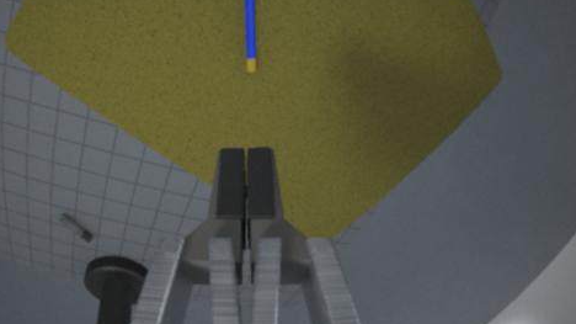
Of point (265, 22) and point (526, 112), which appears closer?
point (265, 22)

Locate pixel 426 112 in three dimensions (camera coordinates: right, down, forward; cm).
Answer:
(15.5, -5.3, 34.7)

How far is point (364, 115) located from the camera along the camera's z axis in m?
0.328

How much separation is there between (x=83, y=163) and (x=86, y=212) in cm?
6.6

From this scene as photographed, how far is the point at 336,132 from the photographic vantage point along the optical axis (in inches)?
13.02

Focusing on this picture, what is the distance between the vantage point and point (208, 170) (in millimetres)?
318

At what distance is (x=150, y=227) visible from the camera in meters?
0.342

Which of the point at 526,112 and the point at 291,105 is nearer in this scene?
the point at 291,105

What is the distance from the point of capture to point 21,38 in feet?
0.642

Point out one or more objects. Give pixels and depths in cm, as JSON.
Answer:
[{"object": "pencil", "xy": [249, 0], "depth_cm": 23.1}, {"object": "battery", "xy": [75, 227], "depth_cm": 30.6}]

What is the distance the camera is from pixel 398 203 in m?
1.475

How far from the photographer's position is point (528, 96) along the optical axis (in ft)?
4.390

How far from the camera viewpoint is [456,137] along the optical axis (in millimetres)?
1336

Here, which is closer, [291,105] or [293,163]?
[291,105]

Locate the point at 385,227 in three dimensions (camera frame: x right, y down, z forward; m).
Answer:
(0.477, 0.316, 1.554)

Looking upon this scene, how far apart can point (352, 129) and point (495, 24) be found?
1162 millimetres

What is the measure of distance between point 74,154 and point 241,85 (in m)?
0.173

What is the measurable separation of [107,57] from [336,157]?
241mm
